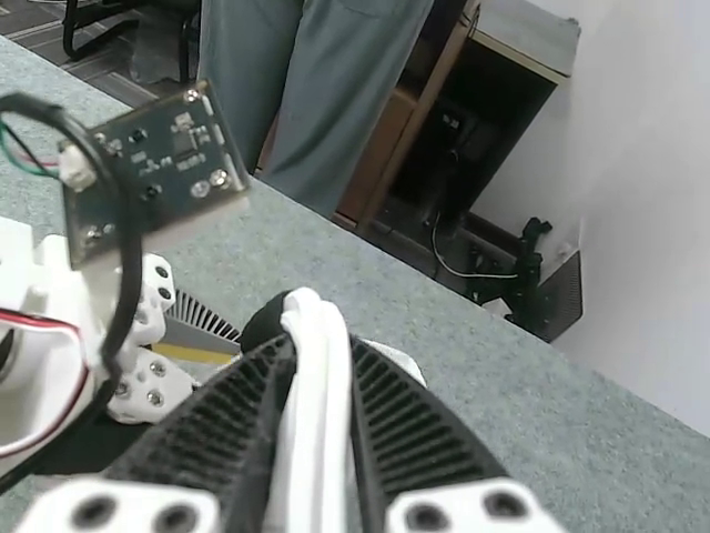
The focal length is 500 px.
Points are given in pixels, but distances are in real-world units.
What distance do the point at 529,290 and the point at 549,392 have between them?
4.364 feet

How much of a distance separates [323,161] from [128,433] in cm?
90.2

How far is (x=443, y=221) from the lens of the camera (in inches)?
78.24

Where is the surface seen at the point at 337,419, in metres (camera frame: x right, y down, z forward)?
(-0.003, 0.034, 0.110)

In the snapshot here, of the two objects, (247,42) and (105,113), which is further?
(247,42)

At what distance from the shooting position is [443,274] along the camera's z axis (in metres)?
1.78

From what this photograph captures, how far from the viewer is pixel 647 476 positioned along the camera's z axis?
0.51m

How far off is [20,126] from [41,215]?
0.14 m

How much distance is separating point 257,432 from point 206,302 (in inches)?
15.55

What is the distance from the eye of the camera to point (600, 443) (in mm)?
522

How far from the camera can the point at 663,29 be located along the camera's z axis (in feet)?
5.10

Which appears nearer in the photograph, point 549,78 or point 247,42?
point 247,42

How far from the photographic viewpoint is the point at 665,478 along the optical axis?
51.9 cm

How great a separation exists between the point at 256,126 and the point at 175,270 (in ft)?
2.11

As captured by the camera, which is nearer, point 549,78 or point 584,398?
point 584,398

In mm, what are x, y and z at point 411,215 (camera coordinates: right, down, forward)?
(238, -177, 1938)

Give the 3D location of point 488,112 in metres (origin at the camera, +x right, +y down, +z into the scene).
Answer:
(0.494, -0.528, 1.790)

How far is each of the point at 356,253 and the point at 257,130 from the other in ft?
1.92

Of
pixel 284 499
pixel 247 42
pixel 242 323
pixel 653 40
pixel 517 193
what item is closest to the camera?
pixel 284 499

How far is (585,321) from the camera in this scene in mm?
1339

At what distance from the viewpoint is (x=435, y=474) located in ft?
0.28

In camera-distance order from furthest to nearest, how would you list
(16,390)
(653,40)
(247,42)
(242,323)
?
(653,40), (247,42), (242,323), (16,390)

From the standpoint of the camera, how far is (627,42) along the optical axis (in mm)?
1738
